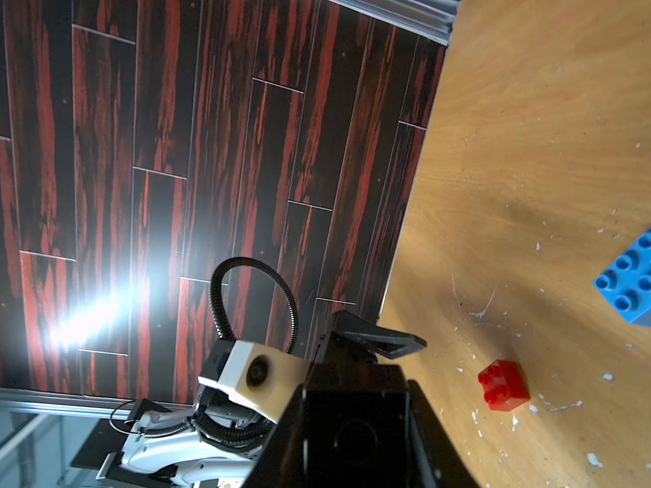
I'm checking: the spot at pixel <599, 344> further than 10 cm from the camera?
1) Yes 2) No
1
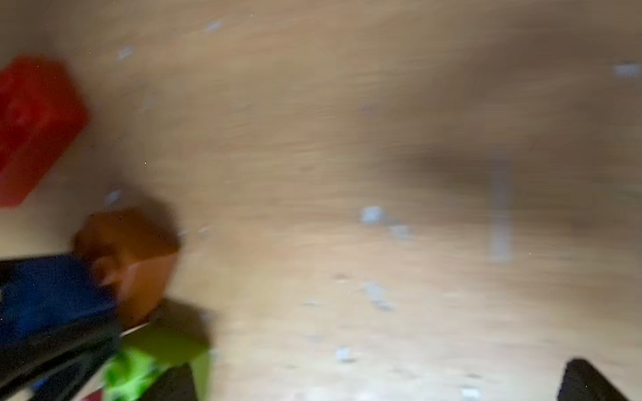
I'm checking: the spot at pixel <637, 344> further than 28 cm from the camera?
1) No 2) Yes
1
